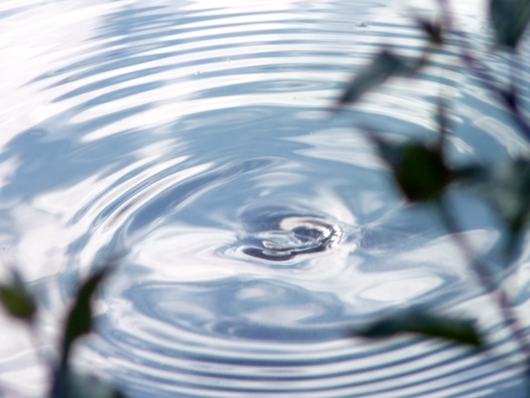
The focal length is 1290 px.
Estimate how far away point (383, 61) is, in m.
0.53
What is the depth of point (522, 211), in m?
0.48
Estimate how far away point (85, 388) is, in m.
0.50
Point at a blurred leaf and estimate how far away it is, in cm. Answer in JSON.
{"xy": [425, 327], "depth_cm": 49.5}
